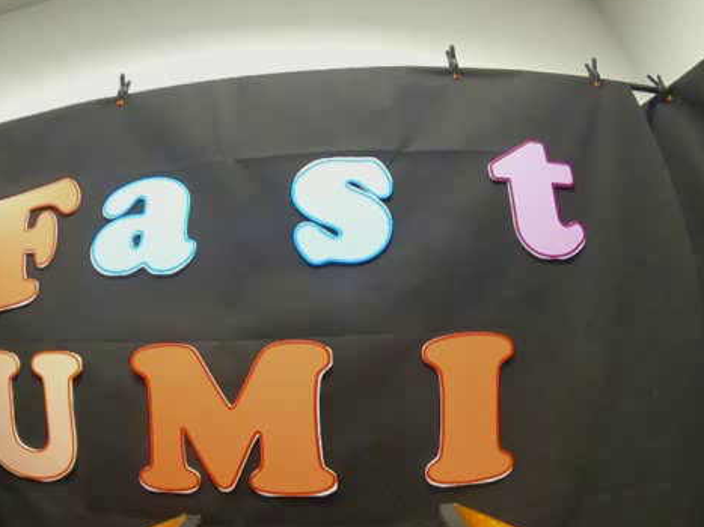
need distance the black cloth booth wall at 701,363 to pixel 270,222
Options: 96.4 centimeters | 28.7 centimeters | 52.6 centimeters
96.4 centimeters
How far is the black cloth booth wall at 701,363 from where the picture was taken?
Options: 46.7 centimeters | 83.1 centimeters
83.1 centimeters
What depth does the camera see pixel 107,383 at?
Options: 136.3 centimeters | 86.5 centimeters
86.5 centimeters
